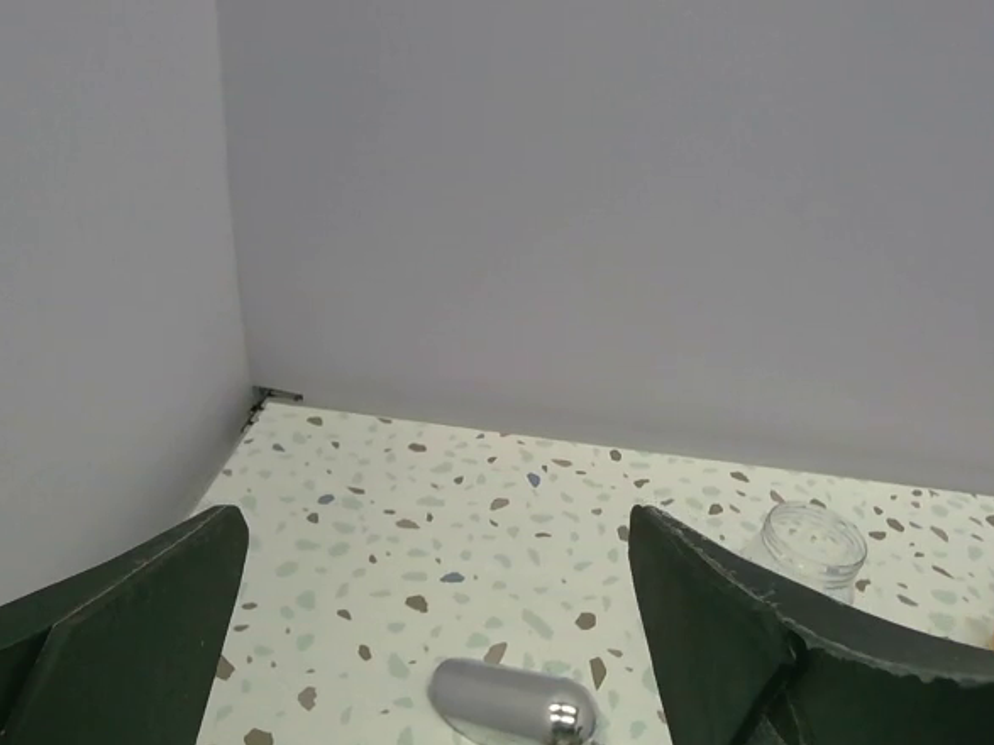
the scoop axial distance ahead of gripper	48 mm.
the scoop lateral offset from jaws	47 mm right.
